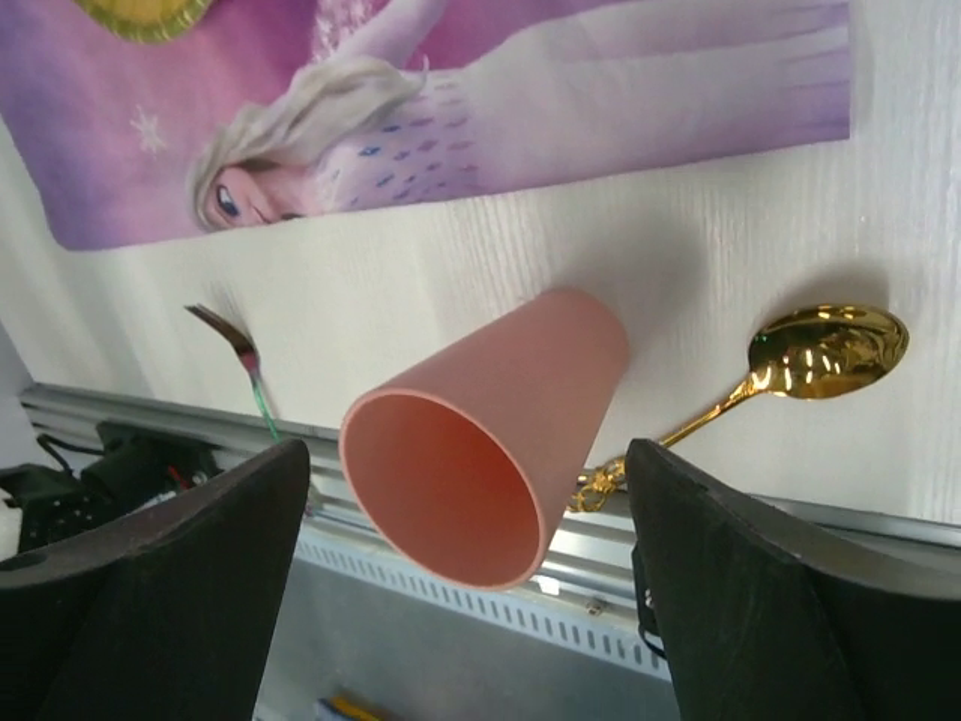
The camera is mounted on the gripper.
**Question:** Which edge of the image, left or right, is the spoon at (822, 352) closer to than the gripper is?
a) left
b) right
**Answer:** b

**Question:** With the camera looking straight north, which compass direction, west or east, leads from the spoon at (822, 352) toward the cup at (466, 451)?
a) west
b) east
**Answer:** a

